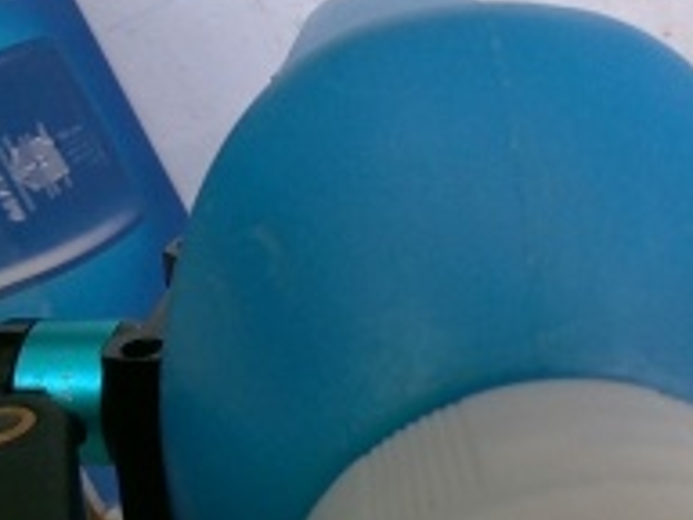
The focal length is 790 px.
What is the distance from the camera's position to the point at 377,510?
2.54 inches

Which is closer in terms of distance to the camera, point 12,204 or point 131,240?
point 12,204

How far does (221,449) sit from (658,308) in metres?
0.047

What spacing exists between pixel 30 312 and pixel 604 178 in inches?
5.89

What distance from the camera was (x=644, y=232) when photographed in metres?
0.078

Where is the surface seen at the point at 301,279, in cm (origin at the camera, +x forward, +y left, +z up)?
(8.1, 0.4, -0.2)

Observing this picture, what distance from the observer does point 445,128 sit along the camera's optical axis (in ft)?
0.262

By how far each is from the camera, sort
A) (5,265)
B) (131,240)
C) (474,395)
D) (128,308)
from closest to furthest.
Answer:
1. (474,395)
2. (5,265)
3. (128,308)
4. (131,240)

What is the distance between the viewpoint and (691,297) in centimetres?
7.8

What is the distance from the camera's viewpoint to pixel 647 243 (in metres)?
0.078

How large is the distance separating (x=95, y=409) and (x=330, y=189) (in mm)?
43

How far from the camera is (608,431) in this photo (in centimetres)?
6.4

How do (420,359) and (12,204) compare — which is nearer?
(420,359)

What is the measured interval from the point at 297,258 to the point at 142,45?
25.8cm

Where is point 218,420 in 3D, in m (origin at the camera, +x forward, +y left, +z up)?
(0.083, 0.013, -0.017)

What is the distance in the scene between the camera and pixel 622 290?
3.00 inches

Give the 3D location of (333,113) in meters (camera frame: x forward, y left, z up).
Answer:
(0.083, 0.001, 0.015)

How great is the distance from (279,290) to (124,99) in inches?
10.06

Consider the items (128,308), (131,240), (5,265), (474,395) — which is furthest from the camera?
(131,240)

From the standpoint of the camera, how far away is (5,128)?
0.211 metres

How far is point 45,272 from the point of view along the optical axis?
202 millimetres

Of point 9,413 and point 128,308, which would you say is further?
point 128,308
